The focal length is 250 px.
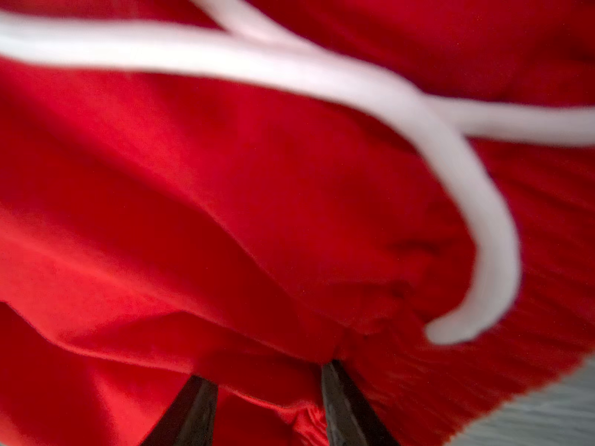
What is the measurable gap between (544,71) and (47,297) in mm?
139

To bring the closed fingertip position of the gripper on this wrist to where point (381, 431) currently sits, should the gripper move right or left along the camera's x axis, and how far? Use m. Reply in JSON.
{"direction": "right", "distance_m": 0.031}

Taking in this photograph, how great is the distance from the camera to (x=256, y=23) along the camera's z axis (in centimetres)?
4.7

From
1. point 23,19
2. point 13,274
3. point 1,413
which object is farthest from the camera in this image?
point 1,413

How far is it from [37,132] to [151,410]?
112mm

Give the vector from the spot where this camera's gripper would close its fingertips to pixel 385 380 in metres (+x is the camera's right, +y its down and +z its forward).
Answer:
(0.040, -0.002, -0.006)

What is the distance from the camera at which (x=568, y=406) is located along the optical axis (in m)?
0.091

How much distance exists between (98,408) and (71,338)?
0.049 metres

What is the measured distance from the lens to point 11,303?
72 mm

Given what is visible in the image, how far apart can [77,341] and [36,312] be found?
1.6 centimetres

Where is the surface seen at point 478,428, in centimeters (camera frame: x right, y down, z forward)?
(6.6, 7.2, 10.1)

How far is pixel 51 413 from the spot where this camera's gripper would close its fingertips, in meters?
0.099

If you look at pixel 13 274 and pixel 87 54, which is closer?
pixel 87 54

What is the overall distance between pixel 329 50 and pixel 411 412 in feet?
0.345

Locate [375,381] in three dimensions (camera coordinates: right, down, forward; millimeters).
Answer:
(26, 51, 88)

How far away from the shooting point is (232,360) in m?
0.090

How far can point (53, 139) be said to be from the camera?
0.179 feet

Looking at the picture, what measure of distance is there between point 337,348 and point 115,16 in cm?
10.4

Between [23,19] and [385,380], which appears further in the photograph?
[385,380]

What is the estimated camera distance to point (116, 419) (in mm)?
106

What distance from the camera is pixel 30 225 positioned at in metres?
0.056

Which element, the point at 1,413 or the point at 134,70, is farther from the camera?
the point at 1,413

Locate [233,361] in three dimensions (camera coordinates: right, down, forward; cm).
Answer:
(-2.4, 4.8, 9.0)

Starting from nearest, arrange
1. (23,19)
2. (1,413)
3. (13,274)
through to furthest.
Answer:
(23,19), (13,274), (1,413)

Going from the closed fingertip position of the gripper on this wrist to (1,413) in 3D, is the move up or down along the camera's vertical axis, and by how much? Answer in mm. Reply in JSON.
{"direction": "down", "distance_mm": 22}

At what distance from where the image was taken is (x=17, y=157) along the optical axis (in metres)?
0.053

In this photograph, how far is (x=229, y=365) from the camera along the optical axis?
88 mm
